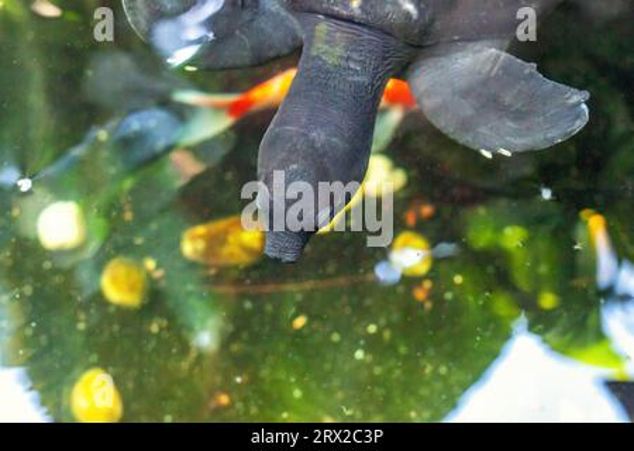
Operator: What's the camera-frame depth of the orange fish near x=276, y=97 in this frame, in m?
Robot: It's about 0.868 meters away.
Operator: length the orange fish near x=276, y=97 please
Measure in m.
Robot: It's 0.180 meters long.
